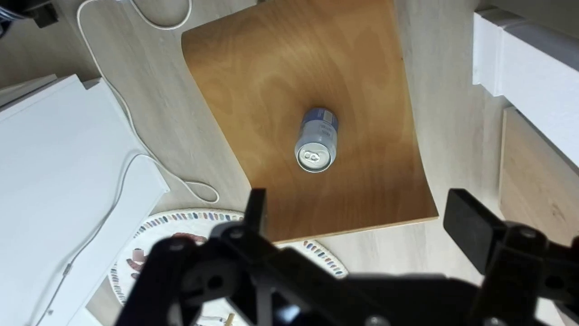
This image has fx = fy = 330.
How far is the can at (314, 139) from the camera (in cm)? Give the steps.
Physical span ≈ 6.6 cm
Opposite edges: (298, 139), (337, 141)
Span in pixels = √((337 − 298)² + (141 − 139)²) = 39 px
Distance from the camera = focal length × physical span ÷ span in pixels = 330 × 6.6 ÷ 39 = 55.8 cm
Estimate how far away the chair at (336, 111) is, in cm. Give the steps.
Physical span ≈ 35.6 cm
Opposite edges: (224, 135), (409, 97)
Span in pixels = √((409 − 224)² + (135 − 97)²) = 189 px
Distance from the camera = focal length × physical span ÷ span in pixels = 330 × 35.6 ÷ 189 = 62.2 cm
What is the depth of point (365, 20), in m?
0.525
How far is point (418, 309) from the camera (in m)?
0.083
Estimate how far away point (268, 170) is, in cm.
69.2
